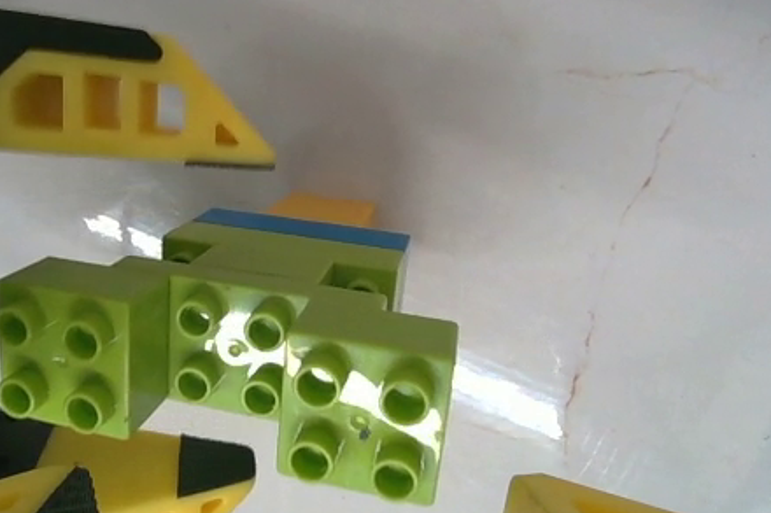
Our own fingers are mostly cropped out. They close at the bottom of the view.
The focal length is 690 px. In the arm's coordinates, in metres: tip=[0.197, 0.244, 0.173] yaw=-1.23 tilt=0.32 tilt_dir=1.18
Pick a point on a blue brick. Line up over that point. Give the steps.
Blue brick: pixel (233, 219)
Going straight down, the gripper lands at: (344, 384)
Error right in the picture: about -0.043 m
Error up in the picture: about 0.016 m
Picture right, in the arm's axes = (cos(yaw), sin(yaw)) = (cos(-1.23), sin(-1.23)) = (0.334, -0.942)
Picture up, in the arm's axes = (-sin(yaw), cos(yaw)) = (0.942, 0.334)
Move = error right * picture right + error up * picture up = -0.043 * (0.334, -0.942) + 0.016 * (0.942, 0.334) = (0.001, 0.046) m
New position = tip + move = (0.197, 0.244) + (0.001, 0.046) = (0.198, 0.290) m
Distance to move = sqrt(0.001^2 + 0.046^2) = 0.046 m
Already lined up (within 0.02 m)? 0.046 >= 0.02, so no
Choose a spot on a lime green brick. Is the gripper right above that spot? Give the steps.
Lime green brick: pixel (83, 335)
Going straight down, the gripper lands at: (344, 384)
Error right in the picture: about -0.056 m
Error up in the picture: about 0.004 m
Picture right, in the arm's axes = (cos(yaw), sin(yaw)) = (cos(-1.23), sin(-1.23)) = (0.334, -0.942)
Picture up, in the arm's axes = (-sin(yaw), cos(yaw)) = (0.942, 0.334)
Move = error right * picture right + error up * picture up = -0.056 * (0.334, -0.942) + 0.004 * (0.942, 0.334) = (-0.015, 0.054) m
New position = tip + move = (0.197, 0.244) + (-0.015, 0.054) = (0.182, 0.298) m
Distance to move = sqrt((-0.015)^2 + 0.054^2) = 0.056 m
Lined up (within 0.02 m)? 0.056 >= 0.02, so no
